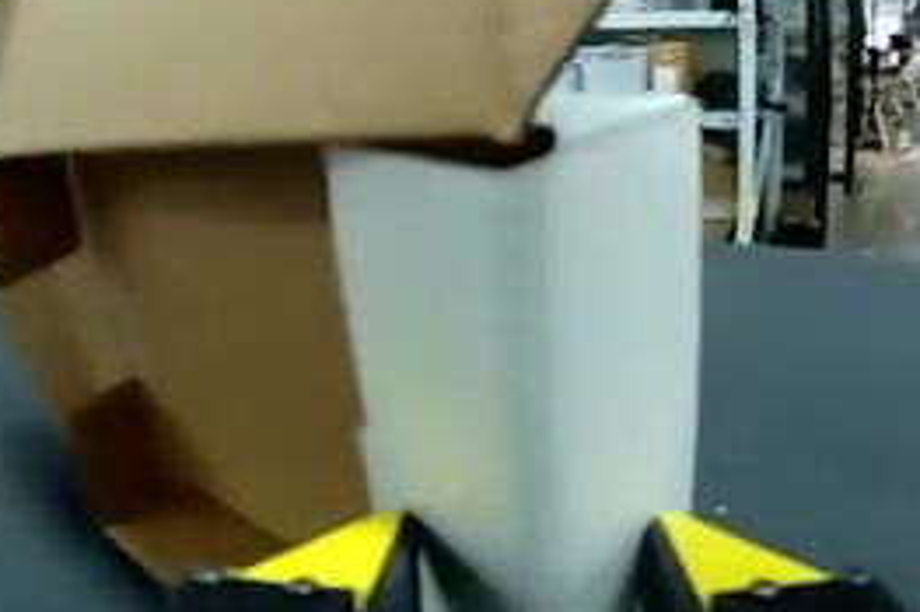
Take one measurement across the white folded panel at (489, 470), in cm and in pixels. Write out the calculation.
Physical size ≈ 5.1 cm
Edge pixels: (365, 475), (693, 464)
Size in pixels = √((693 − 365)² + (475 − 464)²) = 328 px
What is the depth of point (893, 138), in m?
5.229
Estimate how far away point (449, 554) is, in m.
0.100
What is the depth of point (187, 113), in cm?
10.0
